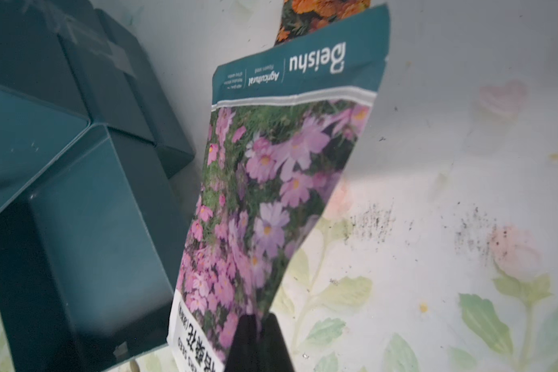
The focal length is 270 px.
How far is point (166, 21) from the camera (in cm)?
40.0
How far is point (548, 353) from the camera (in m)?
0.223
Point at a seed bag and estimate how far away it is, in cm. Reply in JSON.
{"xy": [294, 96], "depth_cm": 9.6}
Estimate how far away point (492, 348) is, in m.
0.235
